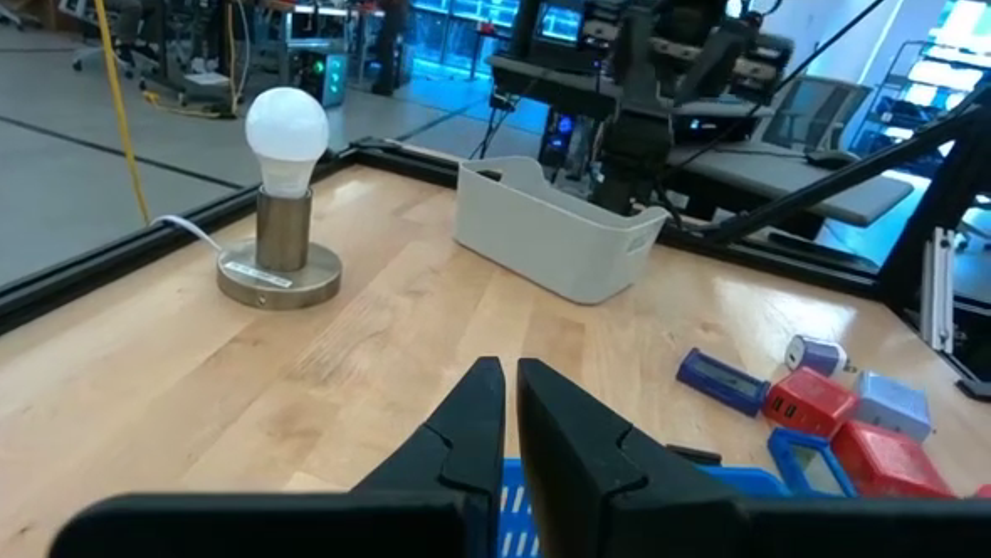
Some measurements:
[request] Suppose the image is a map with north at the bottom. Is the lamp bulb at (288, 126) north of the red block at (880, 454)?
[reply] no
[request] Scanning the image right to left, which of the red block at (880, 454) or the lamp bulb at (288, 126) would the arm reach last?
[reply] the lamp bulb
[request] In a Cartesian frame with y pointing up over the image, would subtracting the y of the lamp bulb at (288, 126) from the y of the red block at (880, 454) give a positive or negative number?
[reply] negative
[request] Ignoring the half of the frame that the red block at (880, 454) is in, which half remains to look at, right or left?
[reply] left
